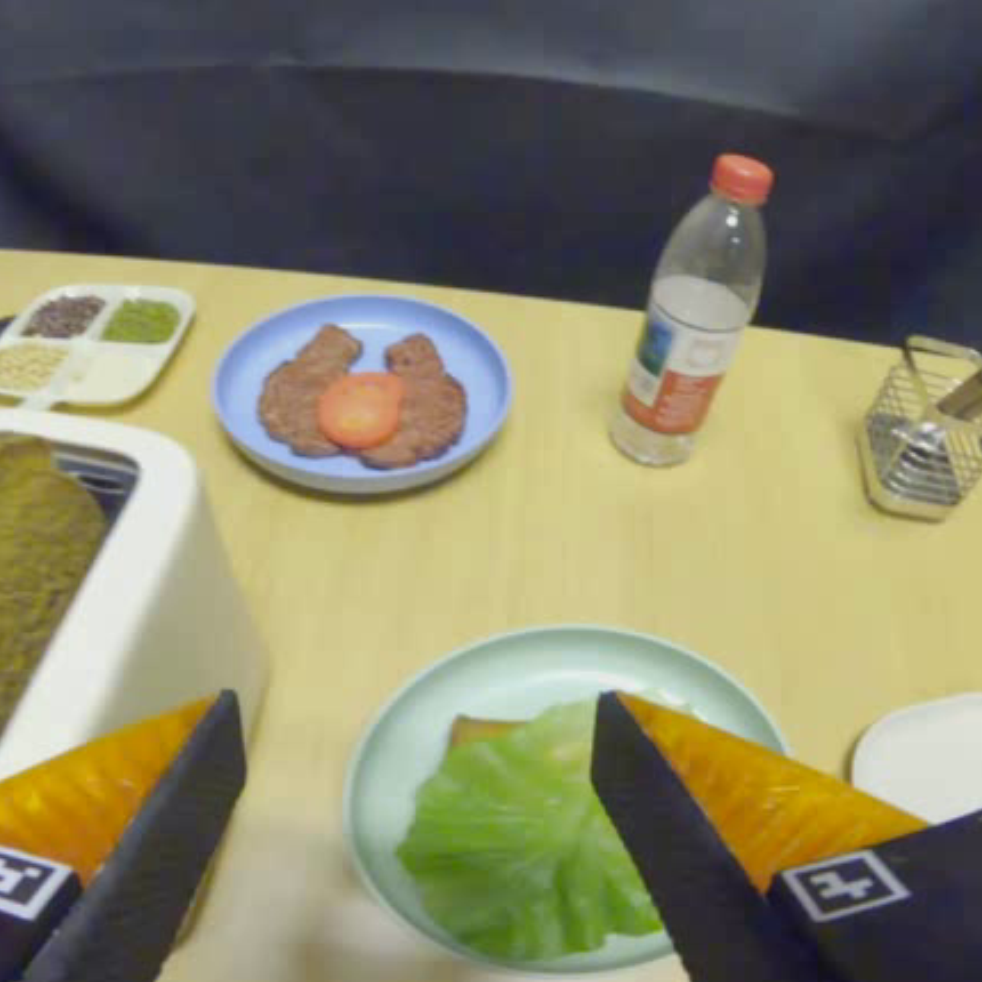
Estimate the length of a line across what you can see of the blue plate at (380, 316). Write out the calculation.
Real size ~ 20.9 cm
Opposite edges: (213, 395), (510, 395)
Apparent size = 510 - 213 = 297 px
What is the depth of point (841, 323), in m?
0.764
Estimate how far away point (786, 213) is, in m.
0.686
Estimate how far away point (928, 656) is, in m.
0.346
